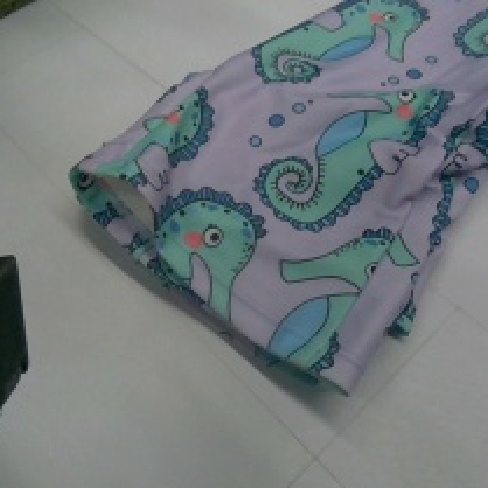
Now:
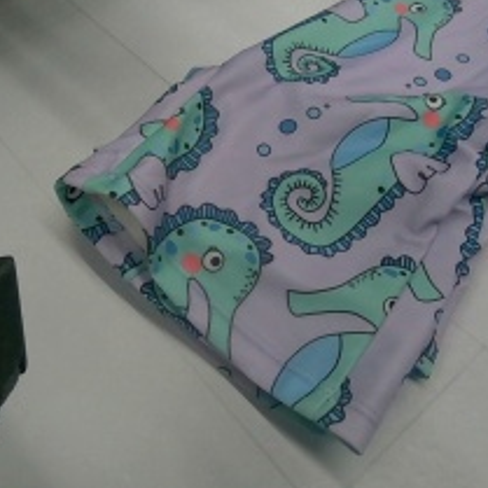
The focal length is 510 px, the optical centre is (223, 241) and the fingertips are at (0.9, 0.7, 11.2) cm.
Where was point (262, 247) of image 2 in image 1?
[256, 224]
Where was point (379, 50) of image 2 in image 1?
[355, 54]
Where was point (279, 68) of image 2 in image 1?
[266, 71]
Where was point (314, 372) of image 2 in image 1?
[305, 329]
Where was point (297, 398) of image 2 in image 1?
[291, 350]
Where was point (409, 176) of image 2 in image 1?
[385, 159]
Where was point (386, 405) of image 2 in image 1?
[370, 353]
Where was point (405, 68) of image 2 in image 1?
[379, 69]
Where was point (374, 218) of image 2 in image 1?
[355, 197]
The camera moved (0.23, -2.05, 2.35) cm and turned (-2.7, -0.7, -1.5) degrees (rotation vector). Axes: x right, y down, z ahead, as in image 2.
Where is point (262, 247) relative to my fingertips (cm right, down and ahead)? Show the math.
In image 1: (256, 224)
Lens distortion: small
Without the rotation = (256, 224) rotated by (2.7, 0.7, 1.5) degrees = (263, 201)
Disparity in y = 201 - 247 = -46 px
Pixels from centre = 201 - 241 = -40 px
Depth = (focal length * move down - pixels from centre * move ahead) / disparity = (510 * (-2.05) - (-40) * 2.35) / (-46) = (-1045.5 - (-94)) / (-46) = -951.5 / (-46) = 20.7 cm
Right of the camera = (x - centre x) * depth / focal length = (262 - 223) * 20.7 / 510 = 1.6 cm
Down from the camera = (y - centre y) * depth / focal length = (247 - 241) * 20.7 / 510 = 0.2 cm
Offset = (right, down, depth) - fingertips = (1.6, 0.2, 20.7) - (0.9, 0.7, 11.2) = (0.7, -0.5, 9.5) cm
Between the fingers? no
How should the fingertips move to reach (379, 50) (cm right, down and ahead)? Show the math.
In image 1: (355, 54)
Lens distortion: small
Without the rotation = (355, 54) rotated by (2.7, 0.7, 1.5) degrees = (369, 29)
Disparity in y = 29 - 50 = -21 px
Pixels from centre = 29 - 241 = -212 px
Depth = (focal length * move down - pixels from centre * move ahead) / disparity = (510 * (-2.05) - (-212) * 2.35) / (-21) = (-1045.5 - (-498.2)) / (-21) = -547.3 / (-21) = 26.1 cm
Right of the camera ~ 8.0 cm
Down from the camera ~ -9.9 cm
Offset = (right, down, depth) - fingertips = (8.0, -9.9, 26.1) - (0.9, 0.7, 11.2) = (7.1, -10.6, 14.9) cm
Between the fingers? no
